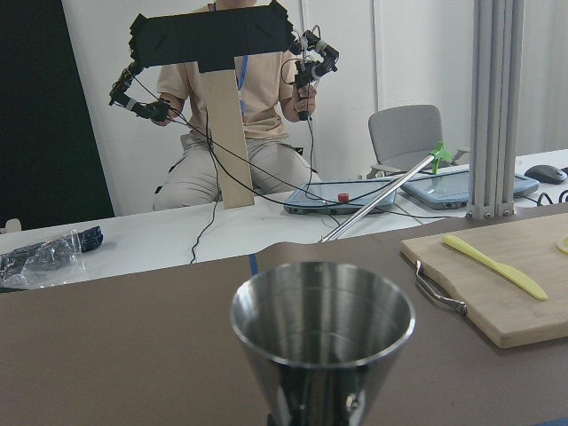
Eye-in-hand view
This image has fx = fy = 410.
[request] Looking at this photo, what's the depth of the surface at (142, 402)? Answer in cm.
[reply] Somewhere near 37.2 cm.
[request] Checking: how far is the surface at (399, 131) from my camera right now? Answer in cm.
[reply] It's 218.5 cm away.
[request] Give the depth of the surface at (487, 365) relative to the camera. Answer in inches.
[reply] It's about 14.4 in away.
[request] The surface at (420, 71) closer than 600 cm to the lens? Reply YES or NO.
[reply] YES.
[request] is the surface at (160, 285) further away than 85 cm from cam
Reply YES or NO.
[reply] NO.
